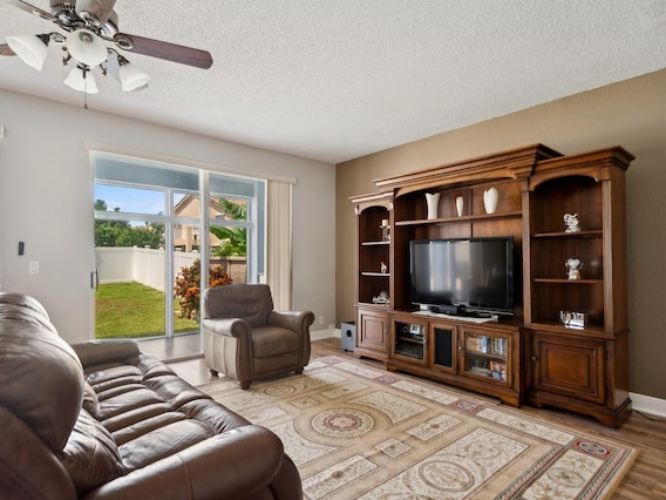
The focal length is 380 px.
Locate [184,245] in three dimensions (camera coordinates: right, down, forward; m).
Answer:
(-1.93, -0.05, 4.98)

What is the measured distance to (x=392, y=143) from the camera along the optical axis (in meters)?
5.07

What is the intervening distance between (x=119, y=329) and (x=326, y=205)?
336 centimetres

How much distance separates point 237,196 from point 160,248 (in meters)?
1.21

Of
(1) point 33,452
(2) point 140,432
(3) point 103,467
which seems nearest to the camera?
(1) point 33,452

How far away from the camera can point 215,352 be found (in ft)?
12.7

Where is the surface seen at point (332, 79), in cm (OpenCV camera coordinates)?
(0, -146, 324)

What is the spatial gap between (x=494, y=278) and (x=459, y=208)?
90 cm

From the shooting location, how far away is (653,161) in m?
3.05

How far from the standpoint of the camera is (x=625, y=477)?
84.2 inches

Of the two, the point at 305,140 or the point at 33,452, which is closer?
the point at 33,452

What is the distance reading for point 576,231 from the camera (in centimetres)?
302

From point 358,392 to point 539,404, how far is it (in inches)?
60.4

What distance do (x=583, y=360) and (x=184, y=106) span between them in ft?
13.9

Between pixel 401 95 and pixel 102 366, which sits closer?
pixel 102 366

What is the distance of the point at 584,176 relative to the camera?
3.17m

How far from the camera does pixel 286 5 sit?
232 centimetres

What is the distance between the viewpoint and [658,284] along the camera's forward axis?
9.84 ft

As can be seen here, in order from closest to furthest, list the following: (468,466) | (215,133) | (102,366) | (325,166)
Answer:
(468,466)
(102,366)
(215,133)
(325,166)

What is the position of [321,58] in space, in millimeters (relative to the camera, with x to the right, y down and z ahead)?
(-83, -1467, 2904)

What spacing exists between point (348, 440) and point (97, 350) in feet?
6.19

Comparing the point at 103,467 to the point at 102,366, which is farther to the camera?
the point at 102,366

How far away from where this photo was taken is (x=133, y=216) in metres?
4.52
